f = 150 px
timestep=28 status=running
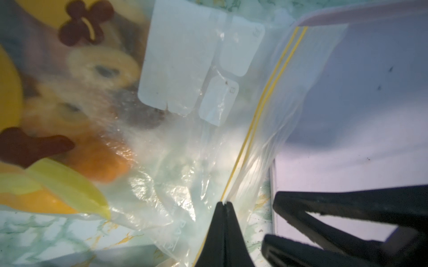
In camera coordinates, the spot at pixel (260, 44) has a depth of 10.6 centimetres.
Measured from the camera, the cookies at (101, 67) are 9.7 centimetres away.
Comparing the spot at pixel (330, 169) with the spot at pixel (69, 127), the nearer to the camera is the spot at pixel (69, 127).
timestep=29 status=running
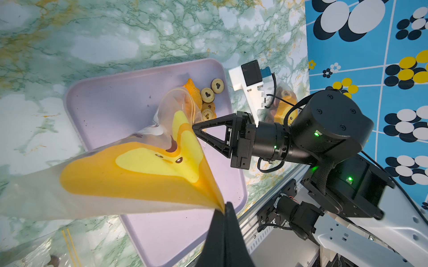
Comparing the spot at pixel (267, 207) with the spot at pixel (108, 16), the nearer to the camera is the spot at pixel (108, 16).
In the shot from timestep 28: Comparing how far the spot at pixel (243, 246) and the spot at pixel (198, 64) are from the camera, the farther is the spot at pixel (198, 64).
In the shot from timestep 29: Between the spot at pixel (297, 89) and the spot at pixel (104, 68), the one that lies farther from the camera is the spot at pixel (297, 89).
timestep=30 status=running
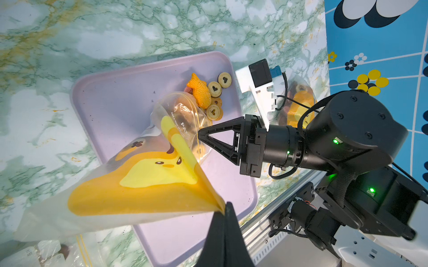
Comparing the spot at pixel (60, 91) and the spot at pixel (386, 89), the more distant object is the spot at pixel (386, 89).
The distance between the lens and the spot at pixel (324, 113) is 15.7 centimetres.
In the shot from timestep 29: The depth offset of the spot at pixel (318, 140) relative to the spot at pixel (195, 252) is -20.1 centimetres.
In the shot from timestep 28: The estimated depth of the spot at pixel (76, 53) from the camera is 9.1 centimetres.
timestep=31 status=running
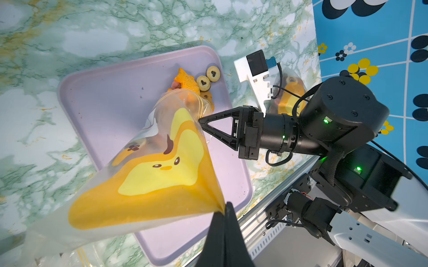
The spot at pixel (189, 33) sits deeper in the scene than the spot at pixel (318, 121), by 12.5 centimetres.
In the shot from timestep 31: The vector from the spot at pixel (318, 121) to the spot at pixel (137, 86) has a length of 28.4 centimetres.
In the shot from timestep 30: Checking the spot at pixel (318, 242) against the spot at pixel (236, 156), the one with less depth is the spot at pixel (236, 156).
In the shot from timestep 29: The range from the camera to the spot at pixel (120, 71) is 24.4 centimetres.
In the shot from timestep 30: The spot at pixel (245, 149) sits 21.6 centimetres from the camera.
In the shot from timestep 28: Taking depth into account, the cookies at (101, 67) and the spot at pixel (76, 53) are 1.4 centimetres apart.
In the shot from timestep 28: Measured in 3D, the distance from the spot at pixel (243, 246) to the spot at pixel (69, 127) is 13.1 centimetres.
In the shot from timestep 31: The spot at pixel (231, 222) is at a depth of 7.5 centimetres.
